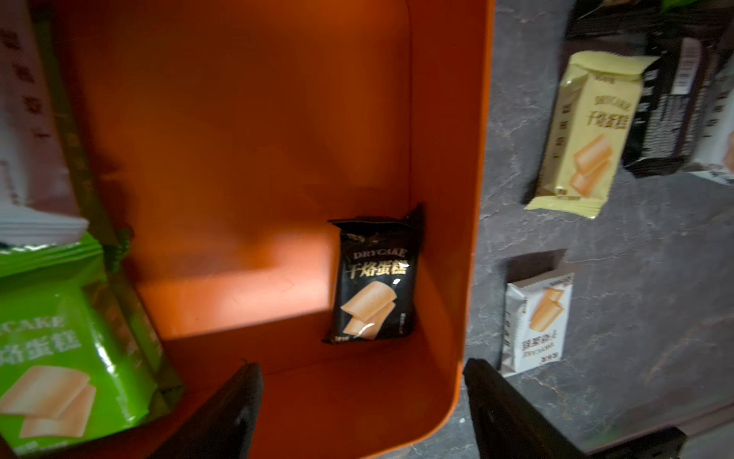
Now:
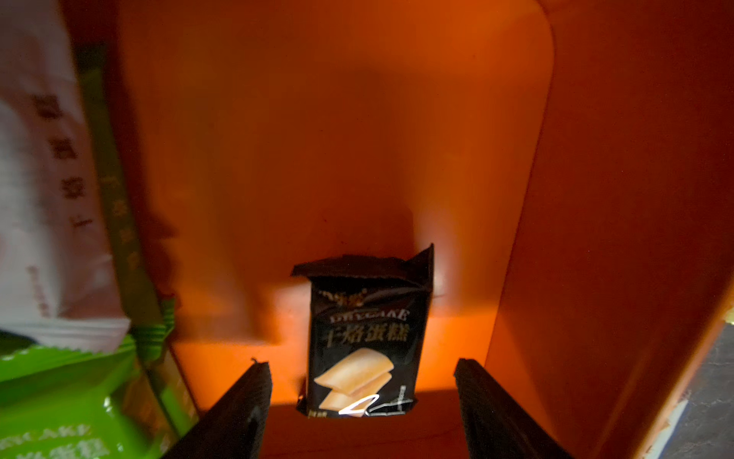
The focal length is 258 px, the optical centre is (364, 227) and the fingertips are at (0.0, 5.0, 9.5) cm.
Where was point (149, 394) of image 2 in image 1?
[115, 304]
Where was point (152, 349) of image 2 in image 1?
[113, 264]
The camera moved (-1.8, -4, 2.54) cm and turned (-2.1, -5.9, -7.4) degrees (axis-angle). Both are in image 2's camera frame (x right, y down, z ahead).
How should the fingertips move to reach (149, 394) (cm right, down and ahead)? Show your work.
In image 1: (115, 304)
Lens distortion: small
Without the rotation = (115, 304) rotated by (2.1, 5.9, 7.4) degrees = (157, 260)
Parallax in y = 260 - 394 = -134 px
Pixels from centre = 260 - 227 = 33 px
Depth = (focal length * move down - pixels from centre * move ahead) / parallax = (258 * (-4) - 33 * 2.54) / (-134) = (-1032 - 83.82) / (-134) = -1115.82 / (-134) = 8.3 cm
Right of the camera ~ -6.9 cm
Down from the camera ~ 5.0 cm
Offset = (right, down, depth) - fingertips = (-6.9, 5.0, 8.3) - (0.0, 5.0, 9.5) = (-6.9, 0.0, -1.2) cm
Between the fingers? no
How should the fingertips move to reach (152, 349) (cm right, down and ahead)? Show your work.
In image 1: (113, 264)
Lens distortion: small
Without the rotation = (113, 264) rotated by (2.1, 5.9, 7.4) degrees = (159, 224)
Parallax in y = 224 - 349 = -125 px
Pixels from centre = 224 - 227 = -3 px
Depth = (focal length * move down - pixels from centre * move ahead) / parallax = (258 * (-4) - (-3) * 2.54) / (-125) = (-1032 - (-7.62)) / (-125) = -1024.38 / (-125) = 8.2 cm
Right of the camera ~ -6.7 cm
Down from the camera ~ 3.6 cm
Offset = (right, down, depth) - fingertips = (-6.7, 3.6, 8.2) - (0.0, 5.0, 9.5) = (-6.7, -1.4, -1.3) cm
Between the fingers? no
